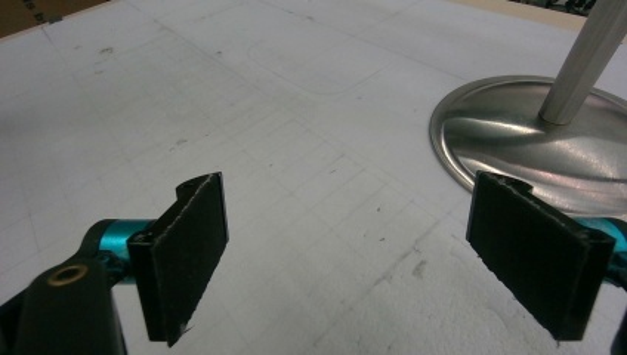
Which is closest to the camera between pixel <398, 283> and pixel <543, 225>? Pixel <543, 225>.
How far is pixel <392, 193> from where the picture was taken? 19.8cm.
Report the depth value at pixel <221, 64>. 33.6cm.
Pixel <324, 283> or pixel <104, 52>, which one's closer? Pixel <324, 283>.
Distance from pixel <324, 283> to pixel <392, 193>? 7.0cm.
